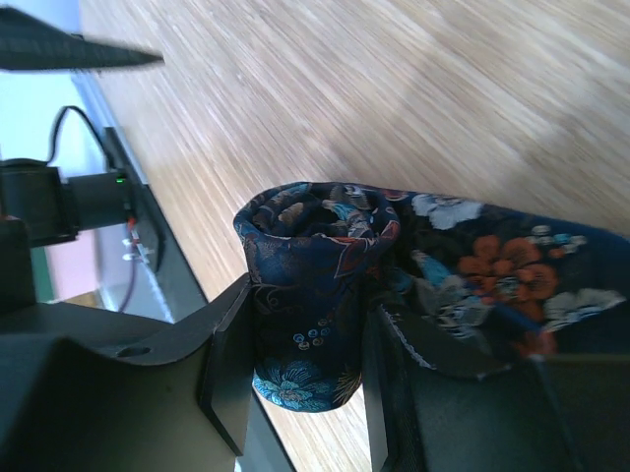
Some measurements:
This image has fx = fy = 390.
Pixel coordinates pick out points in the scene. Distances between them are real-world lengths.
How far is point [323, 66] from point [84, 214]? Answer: About 0.361 m.
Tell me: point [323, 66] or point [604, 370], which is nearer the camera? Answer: Point [604, 370].
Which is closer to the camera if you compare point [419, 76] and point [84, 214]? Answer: Point [419, 76].
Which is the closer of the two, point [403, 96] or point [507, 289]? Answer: Point [507, 289].
